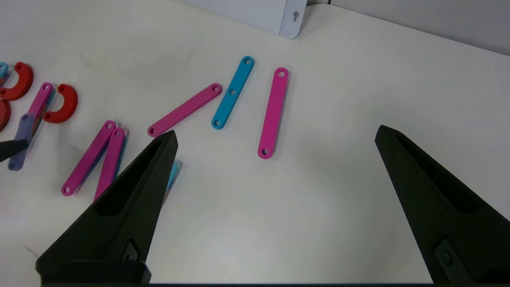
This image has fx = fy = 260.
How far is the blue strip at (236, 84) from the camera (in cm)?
39.2
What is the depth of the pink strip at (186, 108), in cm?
39.6
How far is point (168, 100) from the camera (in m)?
0.401
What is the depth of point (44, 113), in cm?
43.2
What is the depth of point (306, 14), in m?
0.395
